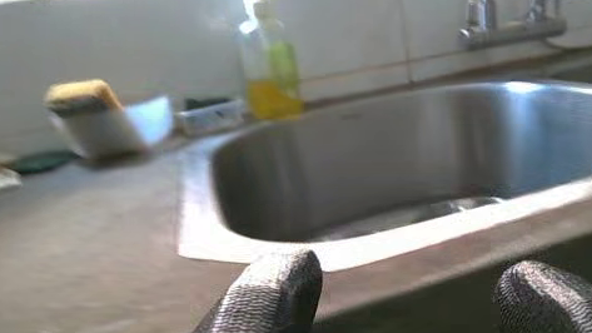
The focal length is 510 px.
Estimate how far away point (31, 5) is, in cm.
61.5
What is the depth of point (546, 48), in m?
0.856
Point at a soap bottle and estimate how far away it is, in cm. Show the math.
Position in the image: (265, 49)
Opposite edges: (239, 45), (287, 39)
Apparent span = √((287 - 239)² + (45 - 39)²) = 48 px
Actual span ≈ 6.3 cm
Depth = focal length × actual span / apparent span = 510 × 6.3 / 48 = 66.9 cm
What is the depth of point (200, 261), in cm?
28.9
